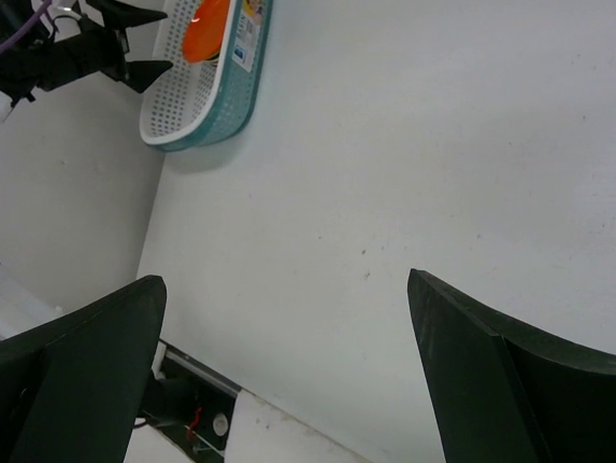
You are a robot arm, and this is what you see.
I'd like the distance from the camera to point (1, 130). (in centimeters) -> Looks like 67.8 centimeters.
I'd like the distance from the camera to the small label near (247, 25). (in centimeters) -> Looks like 62.7 centimeters.
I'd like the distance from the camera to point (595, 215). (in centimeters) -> Looks like 32.9 centimeters.
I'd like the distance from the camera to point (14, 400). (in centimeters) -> Looks like 7.2 centimeters.
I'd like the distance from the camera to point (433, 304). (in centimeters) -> Looks like 12.3 centimeters.
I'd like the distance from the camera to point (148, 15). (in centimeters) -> Looks like 62.1 centimeters.
